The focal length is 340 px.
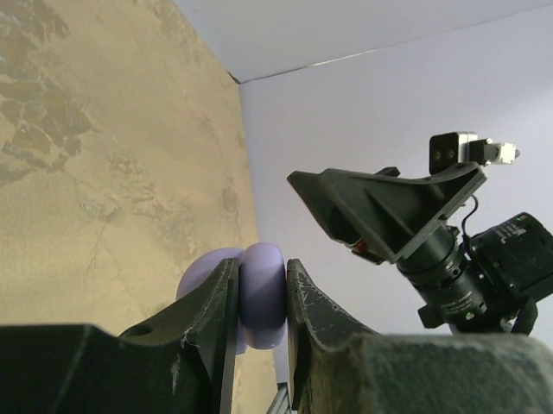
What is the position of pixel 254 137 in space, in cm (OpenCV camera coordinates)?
(-6.5, -17.7, 82.3)

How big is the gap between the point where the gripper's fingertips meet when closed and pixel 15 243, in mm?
183

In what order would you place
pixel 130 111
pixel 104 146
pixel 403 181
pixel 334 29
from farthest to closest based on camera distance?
pixel 334 29 → pixel 130 111 → pixel 104 146 → pixel 403 181

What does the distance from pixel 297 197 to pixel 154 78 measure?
432mm

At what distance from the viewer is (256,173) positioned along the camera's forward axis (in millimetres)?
811

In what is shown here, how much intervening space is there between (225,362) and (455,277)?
26.4 cm

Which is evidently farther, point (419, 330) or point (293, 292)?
point (419, 330)

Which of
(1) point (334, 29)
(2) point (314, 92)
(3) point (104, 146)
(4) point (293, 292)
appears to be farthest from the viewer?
(2) point (314, 92)

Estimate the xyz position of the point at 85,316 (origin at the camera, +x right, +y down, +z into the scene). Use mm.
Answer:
(-156, 85, 266)

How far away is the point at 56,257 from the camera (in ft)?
0.82

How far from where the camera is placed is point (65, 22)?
294 millimetres

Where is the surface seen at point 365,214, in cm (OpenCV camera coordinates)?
(6.2, 0.3, 24.6)

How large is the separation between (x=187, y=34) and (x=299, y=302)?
584mm

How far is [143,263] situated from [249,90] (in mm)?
610

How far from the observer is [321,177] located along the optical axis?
0.788 feet

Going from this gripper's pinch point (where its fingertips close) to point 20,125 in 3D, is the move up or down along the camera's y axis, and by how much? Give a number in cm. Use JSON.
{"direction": "up", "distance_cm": 8.5}

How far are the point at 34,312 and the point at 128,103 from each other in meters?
0.23

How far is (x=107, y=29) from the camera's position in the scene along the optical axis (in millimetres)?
351

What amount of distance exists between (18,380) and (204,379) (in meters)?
0.05

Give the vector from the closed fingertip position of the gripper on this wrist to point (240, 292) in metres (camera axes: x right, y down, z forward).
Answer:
(-0.008, 0.009, -0.013)

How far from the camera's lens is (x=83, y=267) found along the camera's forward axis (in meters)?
0.27

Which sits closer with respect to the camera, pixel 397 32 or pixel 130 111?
pixel 130 111

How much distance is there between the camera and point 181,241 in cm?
43.3

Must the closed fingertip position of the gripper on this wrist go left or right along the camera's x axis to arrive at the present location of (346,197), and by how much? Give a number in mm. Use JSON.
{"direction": "right", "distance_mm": 56}

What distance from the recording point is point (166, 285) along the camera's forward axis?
38.2cm

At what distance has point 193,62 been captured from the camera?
1.855ft

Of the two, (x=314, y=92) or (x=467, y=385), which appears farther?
(x=314, y=92)
